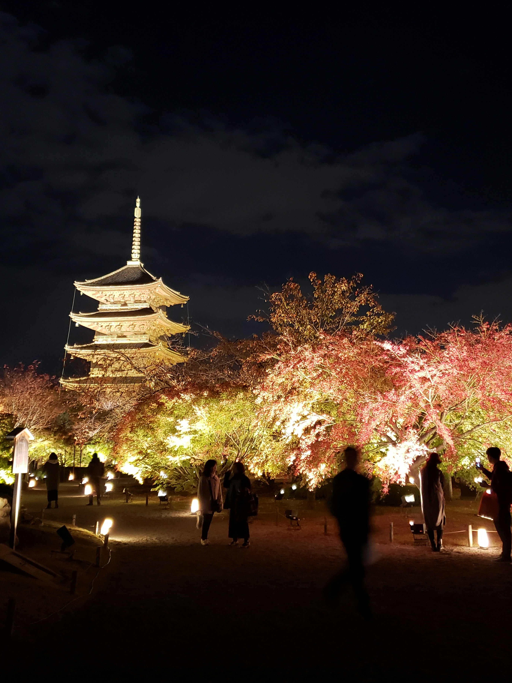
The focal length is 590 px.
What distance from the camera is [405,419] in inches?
569

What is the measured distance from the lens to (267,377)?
18331mm

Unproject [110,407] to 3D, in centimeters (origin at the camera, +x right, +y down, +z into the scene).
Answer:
(-775, 349, 3239)

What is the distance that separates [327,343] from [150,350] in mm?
28296

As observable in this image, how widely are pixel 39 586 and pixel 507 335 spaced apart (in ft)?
38.1

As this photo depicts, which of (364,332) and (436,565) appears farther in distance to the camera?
(364,332)

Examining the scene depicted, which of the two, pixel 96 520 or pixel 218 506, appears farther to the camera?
pixel 96 520

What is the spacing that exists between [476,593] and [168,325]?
39359 mm

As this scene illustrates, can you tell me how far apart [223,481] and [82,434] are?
1780cm

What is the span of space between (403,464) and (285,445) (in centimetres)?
498

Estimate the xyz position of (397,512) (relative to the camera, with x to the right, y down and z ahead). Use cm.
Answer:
(413, 496, 1759)

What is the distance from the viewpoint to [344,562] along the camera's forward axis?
9871 mm

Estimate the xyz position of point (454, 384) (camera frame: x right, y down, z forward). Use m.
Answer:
(4.75, 1.02, 14.12)

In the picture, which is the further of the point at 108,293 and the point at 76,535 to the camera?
the point at 108,293

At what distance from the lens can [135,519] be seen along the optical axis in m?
16.1

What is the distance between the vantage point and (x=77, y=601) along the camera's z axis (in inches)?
306

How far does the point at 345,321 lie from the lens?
27.1 m

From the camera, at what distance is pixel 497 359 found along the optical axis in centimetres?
1388

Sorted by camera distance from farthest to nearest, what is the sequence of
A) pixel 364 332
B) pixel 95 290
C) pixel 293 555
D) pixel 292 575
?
pixel 95 290, pixel 364 332, pixel 293 555, pixel 292 575

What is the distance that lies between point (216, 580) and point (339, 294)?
19.7m

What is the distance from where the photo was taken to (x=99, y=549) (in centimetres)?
1079

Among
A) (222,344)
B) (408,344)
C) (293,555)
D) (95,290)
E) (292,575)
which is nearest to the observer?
(292,575)

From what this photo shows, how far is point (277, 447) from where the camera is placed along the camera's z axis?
18.2 meters
